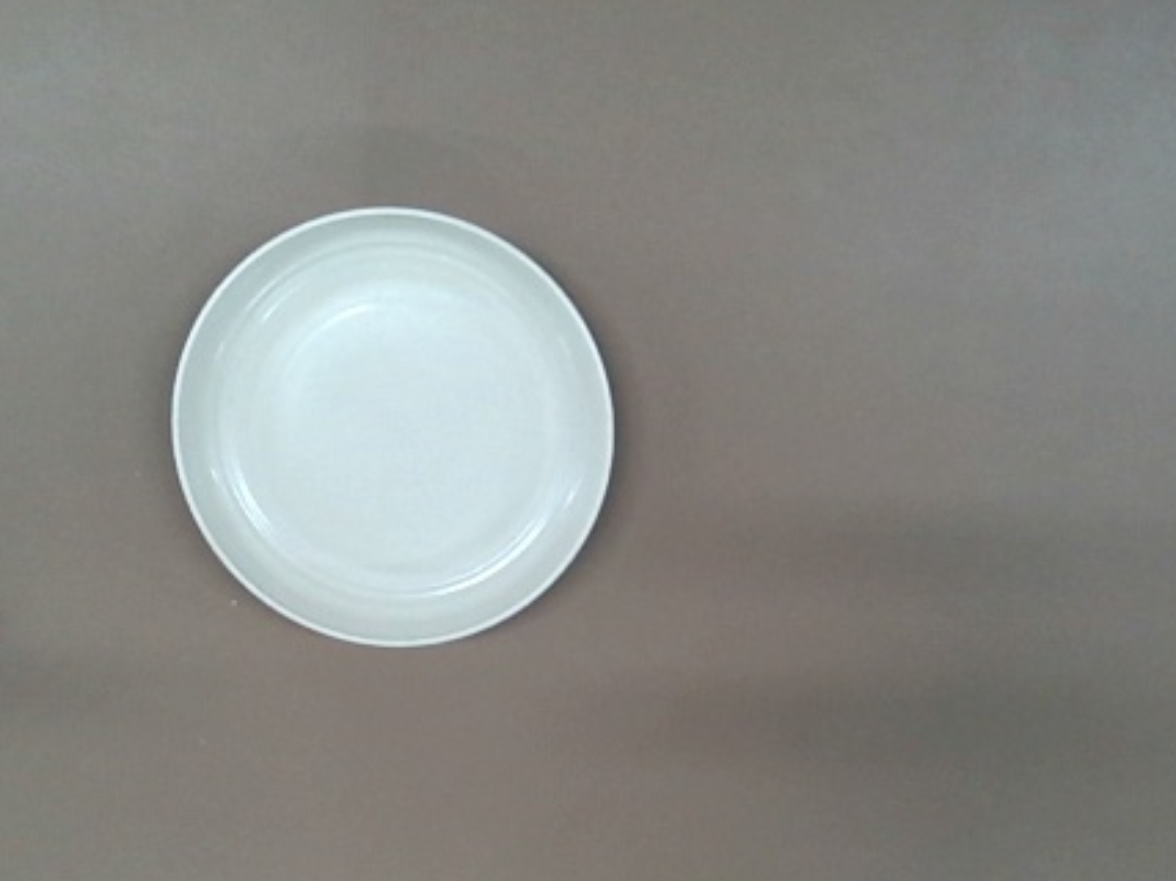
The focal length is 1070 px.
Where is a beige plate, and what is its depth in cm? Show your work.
Position in the image: (392, 428)
Edge pixels: (172, 428), (615, 428)
Span in pixels = 615 - 172 = 443 px
Physical span ~ 20.1 cm
Depth = focal length * physical span / span in pixels = 1070 * 20.1 / 443 = 48.5 cm
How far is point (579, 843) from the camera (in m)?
0.568
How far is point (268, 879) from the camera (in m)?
0.574
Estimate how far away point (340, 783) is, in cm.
55.8
